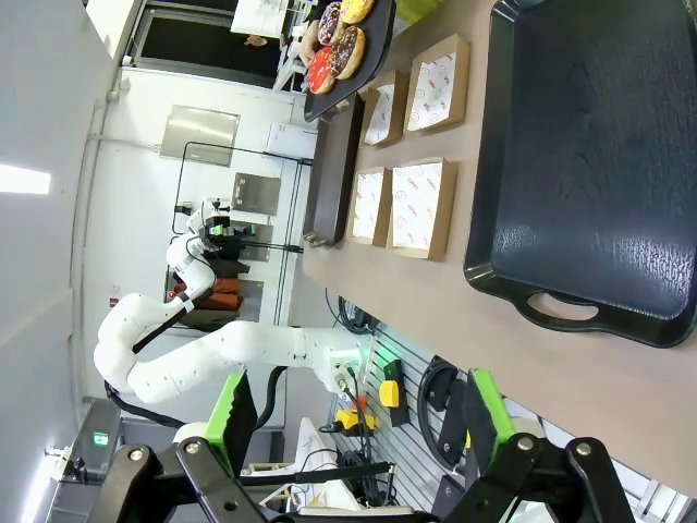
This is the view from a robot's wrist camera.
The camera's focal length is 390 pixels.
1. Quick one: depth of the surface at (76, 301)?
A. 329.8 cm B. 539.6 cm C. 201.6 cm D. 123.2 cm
A
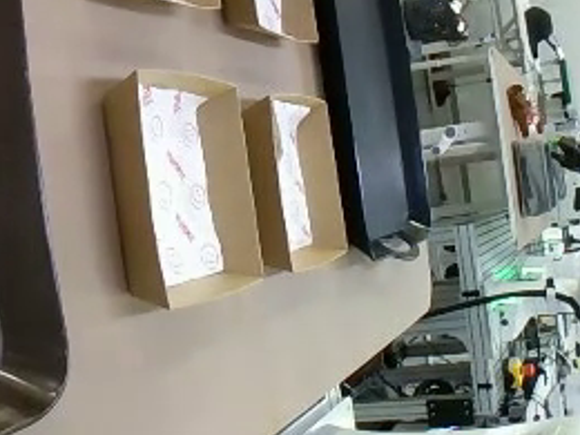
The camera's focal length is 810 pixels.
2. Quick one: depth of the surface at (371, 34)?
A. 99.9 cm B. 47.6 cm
A
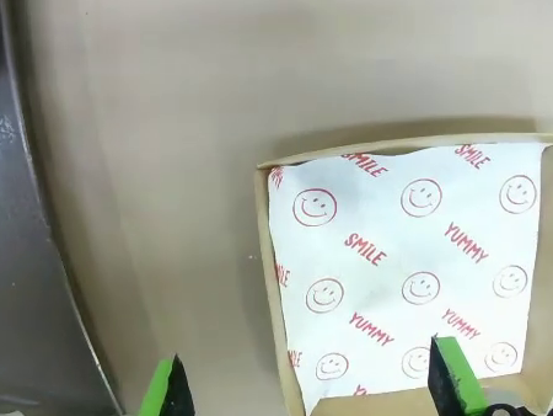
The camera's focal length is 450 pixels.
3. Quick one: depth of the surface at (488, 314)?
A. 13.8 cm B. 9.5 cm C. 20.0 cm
C
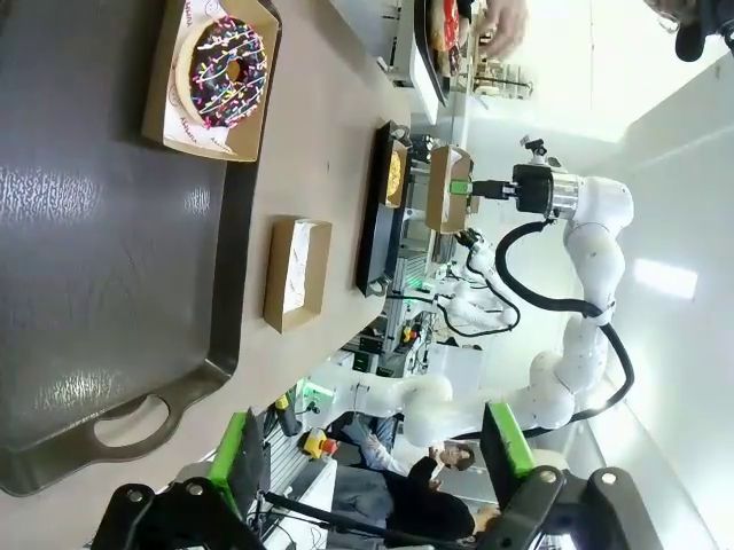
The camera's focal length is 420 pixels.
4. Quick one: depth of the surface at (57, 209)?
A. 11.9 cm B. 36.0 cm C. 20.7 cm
C
